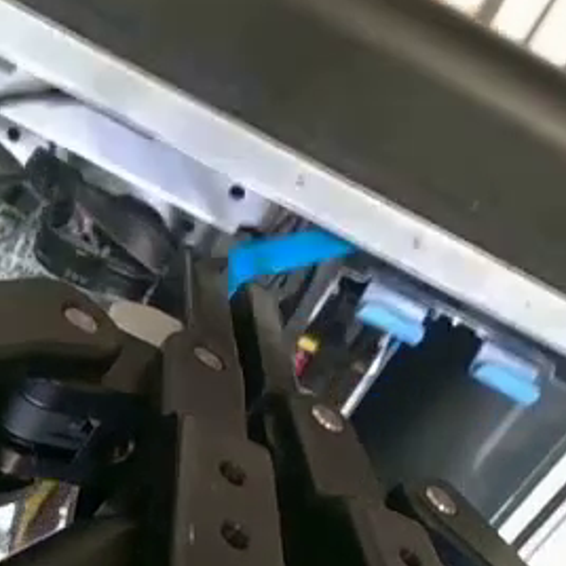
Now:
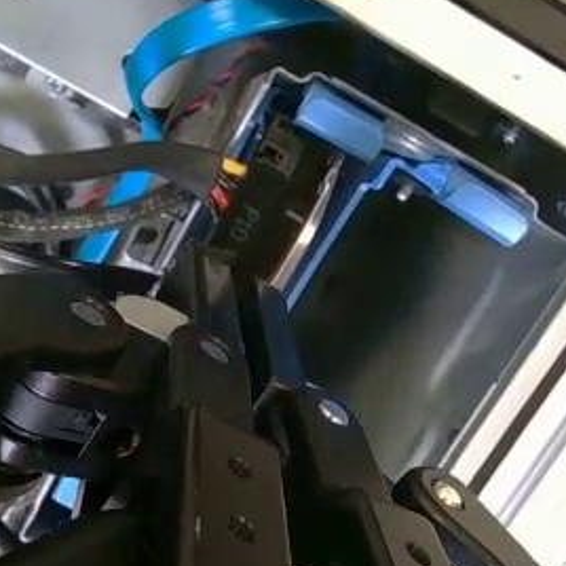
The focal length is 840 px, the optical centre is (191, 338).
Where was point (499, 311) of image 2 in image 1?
[529, 421]
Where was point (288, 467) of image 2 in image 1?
on the gripper
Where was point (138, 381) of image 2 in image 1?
on the gripper
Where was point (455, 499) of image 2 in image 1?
on the gripper
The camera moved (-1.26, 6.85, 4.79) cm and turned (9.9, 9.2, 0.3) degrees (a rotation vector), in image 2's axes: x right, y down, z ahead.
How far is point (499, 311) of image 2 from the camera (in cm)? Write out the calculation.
Match in image 1: (529, 421)
Lens distortion: small
With the camera's turn undone = (529, 421) rotated by (-9.9, -9.2, -0.3) degrees = (389, 562)
Parallax in y = 562 - 311 = 251 px
Pixels from centre = 562 - 338 = 224 px
Depth = (focal length · move down - pixels from centre · move ahead) / parallax = (840 · 6.85 - 224 · 4.79) / 251 = (5754 - 1072.96) / 251 = 4681.04 / 251 = 18.6 cm
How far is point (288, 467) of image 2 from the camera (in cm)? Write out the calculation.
Match in image 1: it moves with the camera, so can't triangulate
Estimated depth ≈ 11.6 cm
